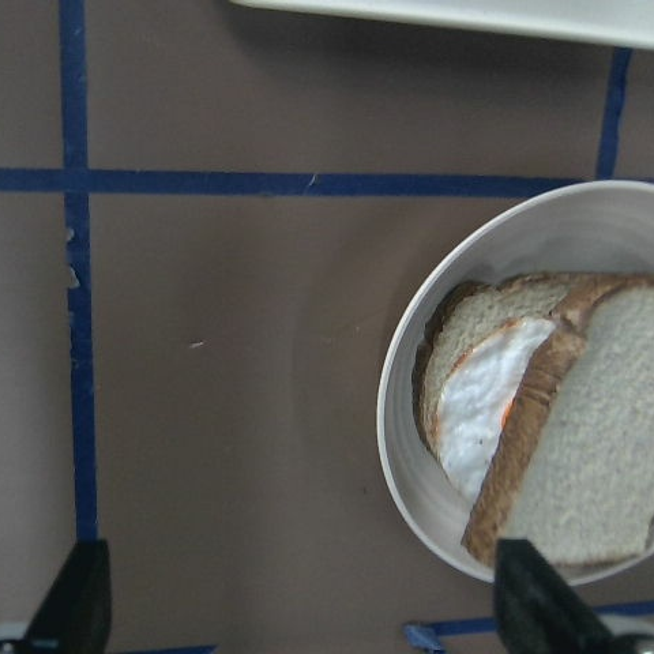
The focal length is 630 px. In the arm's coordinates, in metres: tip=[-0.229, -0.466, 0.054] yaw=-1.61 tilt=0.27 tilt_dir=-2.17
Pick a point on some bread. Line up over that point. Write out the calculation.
Bread: pixel (587, 453)
Spot straight below the gripper: (207, 383)
Error right in the picture ~ 0.153 m
Error up in the picture ~ -0.027 m
Picture right, in the arm's axes = (cos(yaw), sin(yaw)) = (cos(-1.61), sin(-1.61)) = (-0.039, -0.999)
Picture up, in the arm's axes = (-sin(yaw), cos(yaw)) = (0.999, -0.039)
Move = error right * picture right + error up * picture up = 0.153 * (-0.039, -0.999) + (-0.027) * (0.999, -0.039) = (-0.033, -0.152) m
Target = tip + move = (-0.229, -0.466) + (-0.033, -0.152) = (-0.262, -0.618) m
Distance to move = sqrt((-0.033)**2 + (-0.152)**2) = 0.156 m
Lined up before the move (within 0.02 m)? 0.156 >= 0.02, so no
